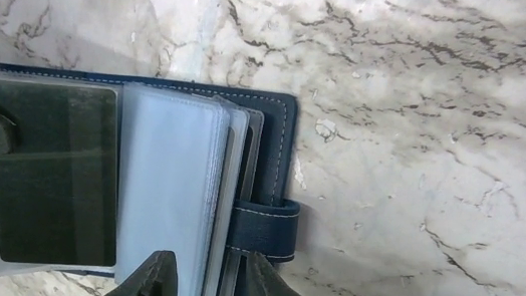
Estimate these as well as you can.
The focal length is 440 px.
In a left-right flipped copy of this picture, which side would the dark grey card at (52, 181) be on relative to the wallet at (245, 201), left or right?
Right
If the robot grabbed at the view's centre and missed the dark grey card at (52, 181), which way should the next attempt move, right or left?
Left
